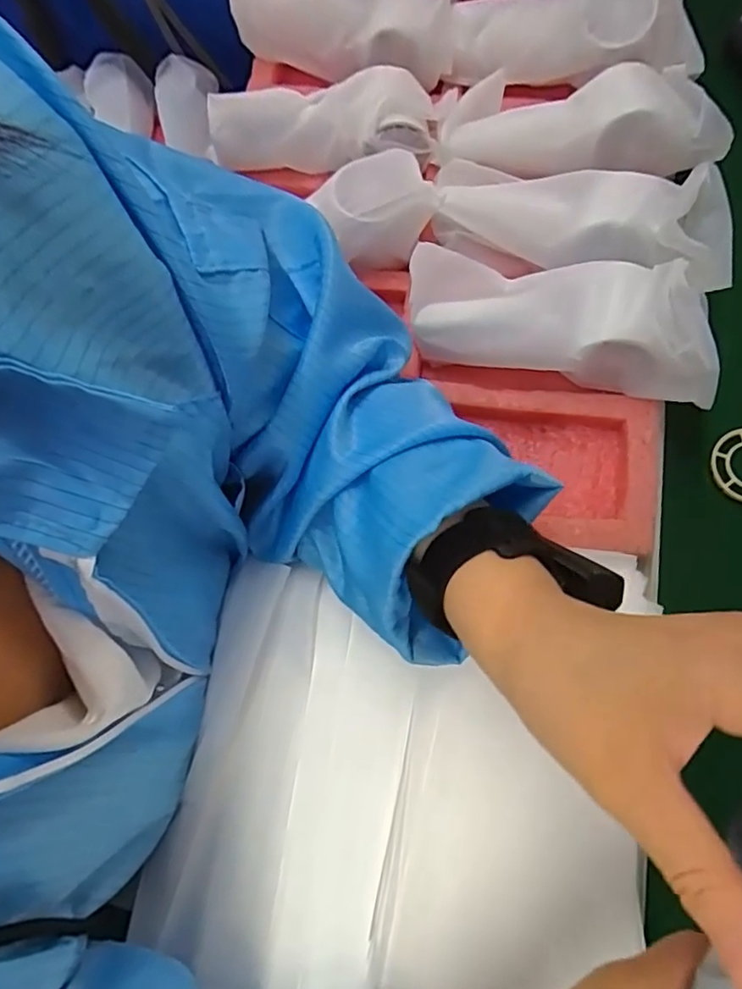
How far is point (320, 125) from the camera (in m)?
0.39
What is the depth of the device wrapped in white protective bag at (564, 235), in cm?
38.4
